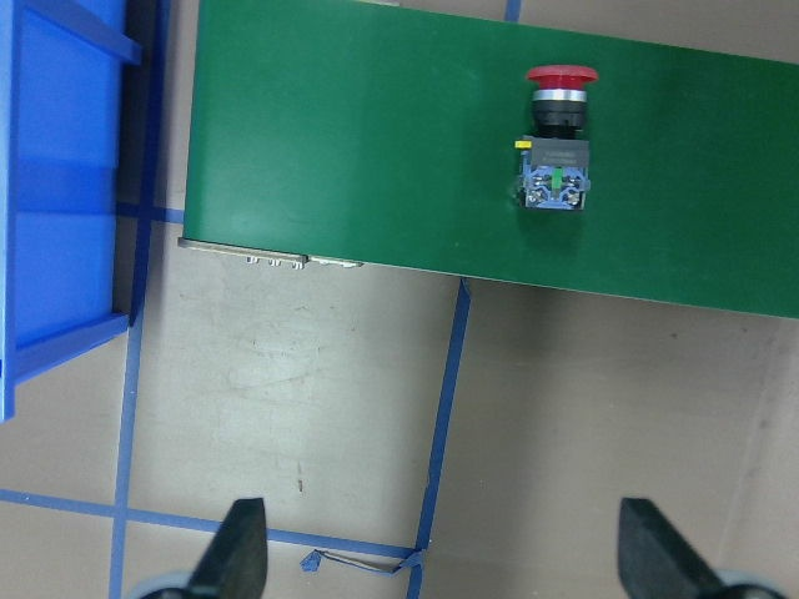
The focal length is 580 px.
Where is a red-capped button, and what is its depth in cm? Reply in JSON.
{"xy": [553, 75], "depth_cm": 32.3}
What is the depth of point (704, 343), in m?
0.435
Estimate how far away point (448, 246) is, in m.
0.353
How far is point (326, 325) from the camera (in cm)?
43.2
